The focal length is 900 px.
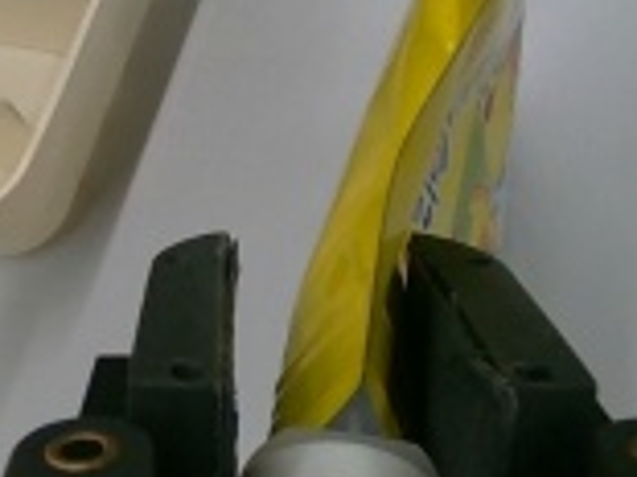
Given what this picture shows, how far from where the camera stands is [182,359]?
79 mm

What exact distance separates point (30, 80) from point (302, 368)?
26.1 cm

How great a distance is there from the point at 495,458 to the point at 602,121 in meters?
0.242

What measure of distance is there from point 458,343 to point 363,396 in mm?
12

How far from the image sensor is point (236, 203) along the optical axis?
0.301 m

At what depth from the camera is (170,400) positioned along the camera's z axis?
75 millimetres

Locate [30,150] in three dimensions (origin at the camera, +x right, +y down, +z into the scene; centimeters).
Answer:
(-8.5, -2.6, 25.7)

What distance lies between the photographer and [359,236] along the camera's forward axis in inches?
3.79

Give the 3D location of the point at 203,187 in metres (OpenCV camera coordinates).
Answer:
(-0.040, -0.018, 0.305)

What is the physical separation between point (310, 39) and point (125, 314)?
118mm

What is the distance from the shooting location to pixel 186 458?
0.076 metres

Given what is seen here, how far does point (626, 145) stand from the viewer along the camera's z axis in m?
0.295

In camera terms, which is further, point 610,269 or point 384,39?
point 384,39

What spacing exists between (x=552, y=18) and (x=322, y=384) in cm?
25.3

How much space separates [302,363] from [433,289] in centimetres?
1.6

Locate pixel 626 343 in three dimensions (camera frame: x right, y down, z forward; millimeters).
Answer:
(89, 31, 271)

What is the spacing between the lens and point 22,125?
0.266m

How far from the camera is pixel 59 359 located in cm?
28.6

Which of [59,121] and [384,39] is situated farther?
[384,39]

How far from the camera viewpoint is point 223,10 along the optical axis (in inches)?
13.06
